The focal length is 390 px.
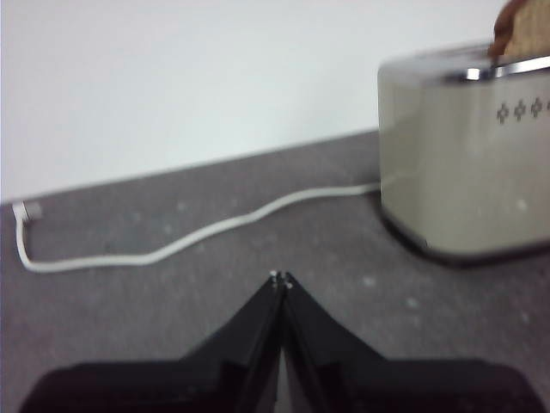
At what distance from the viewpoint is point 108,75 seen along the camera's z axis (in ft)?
2.179

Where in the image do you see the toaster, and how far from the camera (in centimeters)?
(464, 156), 30.8 centimeters

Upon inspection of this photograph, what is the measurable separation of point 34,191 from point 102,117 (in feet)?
0.610

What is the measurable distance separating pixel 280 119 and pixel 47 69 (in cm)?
40.6

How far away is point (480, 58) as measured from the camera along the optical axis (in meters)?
0.312

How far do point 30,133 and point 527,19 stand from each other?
717mm

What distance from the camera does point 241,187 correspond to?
621 mm

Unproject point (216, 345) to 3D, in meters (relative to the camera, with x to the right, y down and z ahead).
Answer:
(-0.014, 0.030, 0.085)

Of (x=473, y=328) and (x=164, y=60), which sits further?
(x=164, y=60)

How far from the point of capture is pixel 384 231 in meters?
0.441

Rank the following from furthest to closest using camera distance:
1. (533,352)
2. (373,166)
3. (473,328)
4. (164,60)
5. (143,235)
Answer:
(164,60), (373,166), (143,235), (473,328), (533,352)

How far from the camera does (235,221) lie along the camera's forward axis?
51.2 centimetres

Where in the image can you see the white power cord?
[172, 244]

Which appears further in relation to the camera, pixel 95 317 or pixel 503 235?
pixel 95 317

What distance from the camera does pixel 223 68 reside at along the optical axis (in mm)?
710

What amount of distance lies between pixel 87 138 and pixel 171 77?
0.184 meters

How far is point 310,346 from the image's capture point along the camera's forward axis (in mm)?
85

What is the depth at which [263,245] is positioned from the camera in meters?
0.452

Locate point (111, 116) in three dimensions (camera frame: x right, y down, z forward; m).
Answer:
(-0.300, -0.159, 0.691)
